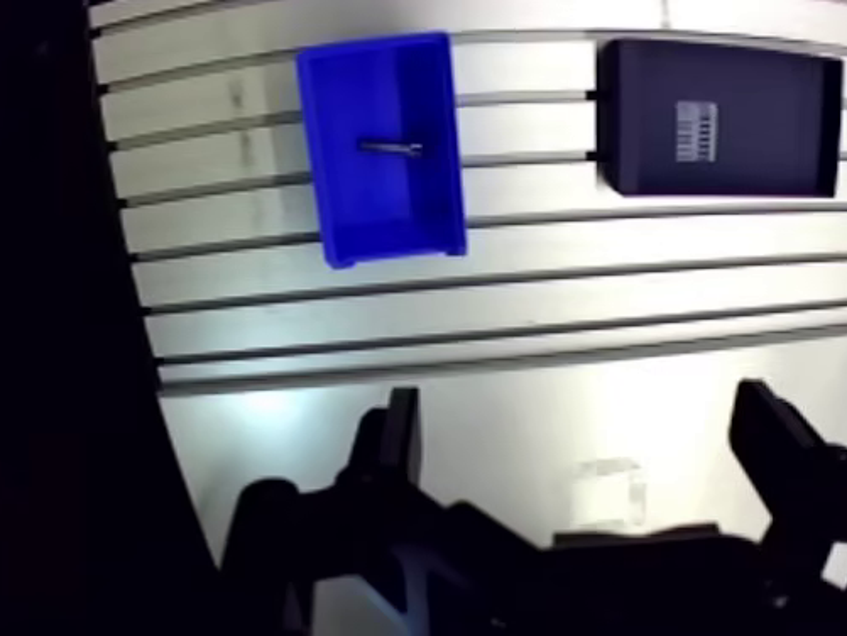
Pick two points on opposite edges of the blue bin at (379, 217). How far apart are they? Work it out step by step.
True span ~ 10.2 cm
Opposite edges: (309, 158), (459, 141)
Apparent span = sqrt((459 - 309)**2 + (158 - 141)**2) = 151 px
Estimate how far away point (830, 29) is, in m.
0.47
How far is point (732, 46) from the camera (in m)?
0.46
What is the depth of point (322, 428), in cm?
57.8
